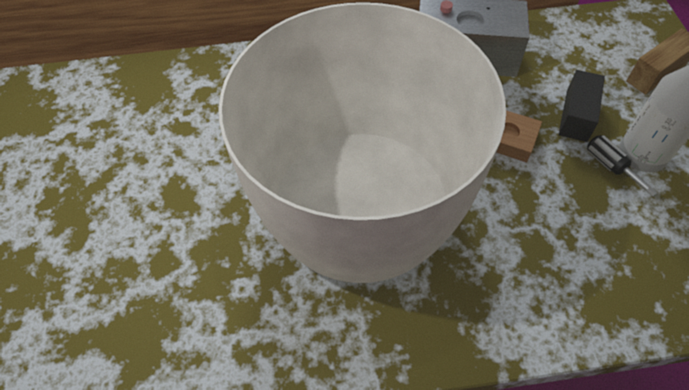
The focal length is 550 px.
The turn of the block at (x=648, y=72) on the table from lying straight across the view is 37°.
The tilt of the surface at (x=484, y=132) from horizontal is 86°.
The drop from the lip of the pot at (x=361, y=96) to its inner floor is 18 centimetres.
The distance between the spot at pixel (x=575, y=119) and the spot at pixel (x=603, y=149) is 5 centimetres.
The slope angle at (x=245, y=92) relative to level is 88°.
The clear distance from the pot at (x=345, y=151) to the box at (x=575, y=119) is 15 centimetres.
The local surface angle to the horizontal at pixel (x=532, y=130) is 0°.
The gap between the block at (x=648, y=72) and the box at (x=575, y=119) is 6 centimetres.
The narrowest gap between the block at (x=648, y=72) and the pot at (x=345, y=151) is 29 centimetres.
